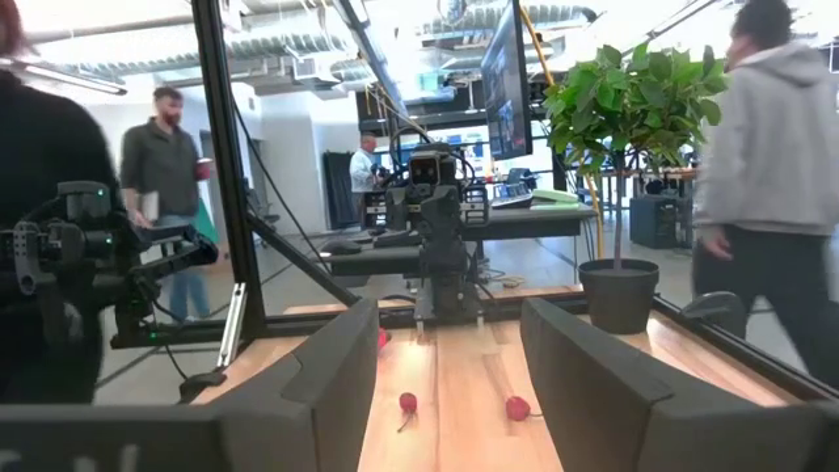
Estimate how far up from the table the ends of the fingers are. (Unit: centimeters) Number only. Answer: 25
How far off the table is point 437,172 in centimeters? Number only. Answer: 27
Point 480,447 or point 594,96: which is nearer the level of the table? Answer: point 480,447
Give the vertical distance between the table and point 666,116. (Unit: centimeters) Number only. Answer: 32
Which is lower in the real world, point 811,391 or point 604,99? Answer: point 811,391
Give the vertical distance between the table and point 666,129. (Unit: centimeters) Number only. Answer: 30
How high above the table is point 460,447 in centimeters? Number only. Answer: 0
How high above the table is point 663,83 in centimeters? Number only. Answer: 36
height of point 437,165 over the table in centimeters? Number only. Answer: 28
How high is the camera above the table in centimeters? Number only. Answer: 29
